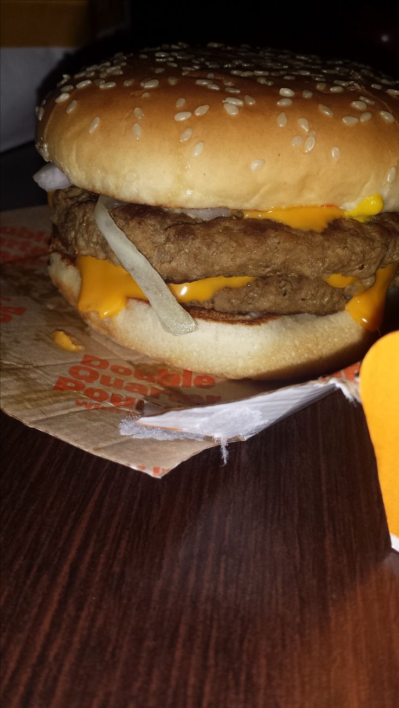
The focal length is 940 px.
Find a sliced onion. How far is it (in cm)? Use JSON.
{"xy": [142, 271], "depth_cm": 26.5}
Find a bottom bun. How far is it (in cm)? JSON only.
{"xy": [230, 337], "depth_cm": 27.3}
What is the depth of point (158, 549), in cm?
24.0
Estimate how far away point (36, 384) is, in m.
0.272
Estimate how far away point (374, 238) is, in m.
0.270
